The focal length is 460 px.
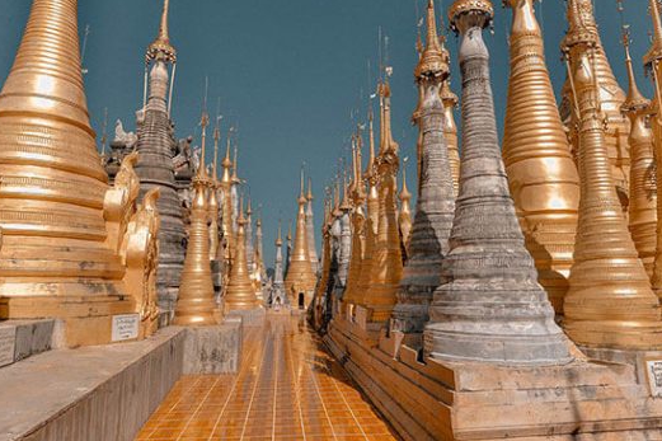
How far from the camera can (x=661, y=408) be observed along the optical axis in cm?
575

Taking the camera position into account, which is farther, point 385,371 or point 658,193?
point 658,193

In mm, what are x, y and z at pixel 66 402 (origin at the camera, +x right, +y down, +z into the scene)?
(-2416, 1660, 4191)

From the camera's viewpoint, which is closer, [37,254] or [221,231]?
[37,254]

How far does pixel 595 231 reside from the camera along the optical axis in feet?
26.8

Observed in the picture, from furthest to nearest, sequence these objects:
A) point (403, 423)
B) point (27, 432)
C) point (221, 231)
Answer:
1. point (221, 231)
2. point (403, 423)
3. point (27, 432)

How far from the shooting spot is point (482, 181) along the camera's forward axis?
283 inches

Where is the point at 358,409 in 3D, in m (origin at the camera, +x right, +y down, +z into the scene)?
(0.53, 3.59, 8.75)

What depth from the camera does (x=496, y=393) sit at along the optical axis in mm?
5320

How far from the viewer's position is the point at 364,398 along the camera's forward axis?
31.6 feet

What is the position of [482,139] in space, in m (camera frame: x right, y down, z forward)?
(2.48, -1.34, 7.47)

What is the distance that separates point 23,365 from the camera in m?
5.80

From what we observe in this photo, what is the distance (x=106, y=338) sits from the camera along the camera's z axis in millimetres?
7989

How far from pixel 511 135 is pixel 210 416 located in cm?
959

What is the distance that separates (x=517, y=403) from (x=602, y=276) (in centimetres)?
366

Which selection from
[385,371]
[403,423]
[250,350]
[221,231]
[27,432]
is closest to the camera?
[27,432]

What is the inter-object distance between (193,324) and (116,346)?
181 inches

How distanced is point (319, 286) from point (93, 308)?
20888mm

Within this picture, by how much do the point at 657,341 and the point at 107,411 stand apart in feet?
26.4

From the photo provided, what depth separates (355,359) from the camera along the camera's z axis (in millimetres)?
11943

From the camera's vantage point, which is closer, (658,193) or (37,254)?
(37,254)

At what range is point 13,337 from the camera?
5886 millimetres

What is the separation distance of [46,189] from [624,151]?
17.7 metres
